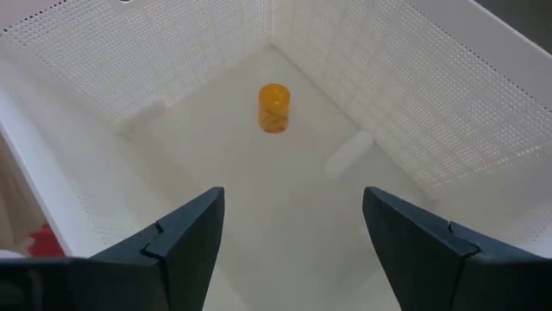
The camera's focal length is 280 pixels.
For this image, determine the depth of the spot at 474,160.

25.9 cm

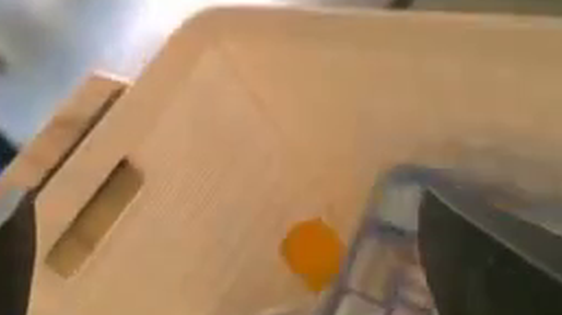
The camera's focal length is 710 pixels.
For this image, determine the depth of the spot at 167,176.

46.0 cm

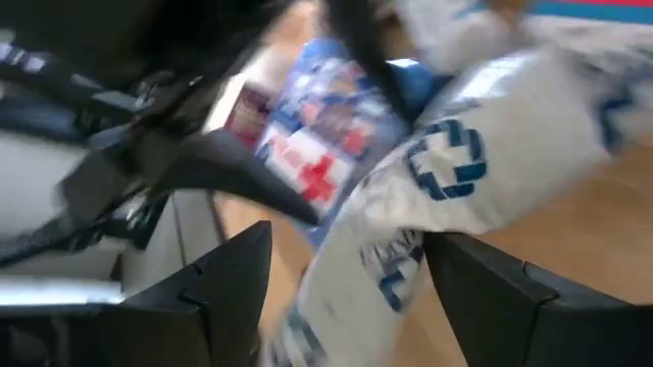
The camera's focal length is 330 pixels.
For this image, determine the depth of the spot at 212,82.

13.9 cm

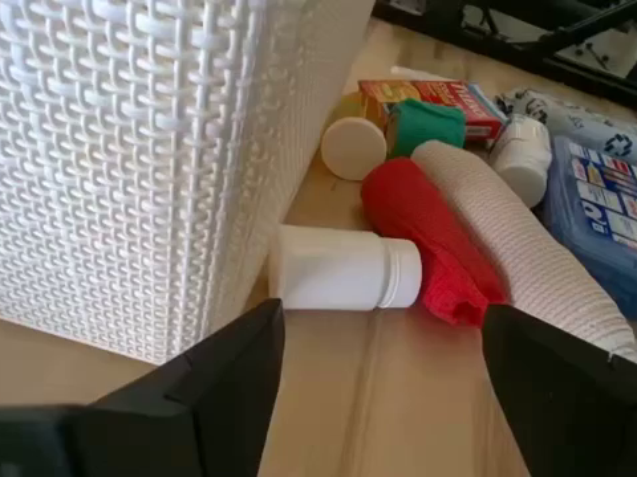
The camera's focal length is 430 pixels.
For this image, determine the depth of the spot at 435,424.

17.2 cm

